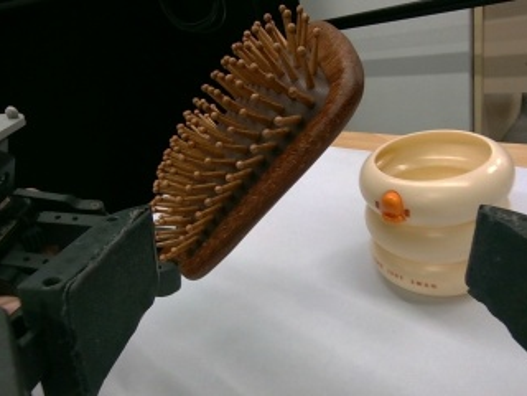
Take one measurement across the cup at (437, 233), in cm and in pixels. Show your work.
Actual size ≈ 12.6 cm
Opposite edges: (437, 131), (437, 296)
Apparent size = 296 − 131 = 165 px
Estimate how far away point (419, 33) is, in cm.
133.9
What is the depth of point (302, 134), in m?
0.130
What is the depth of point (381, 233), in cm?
26.3
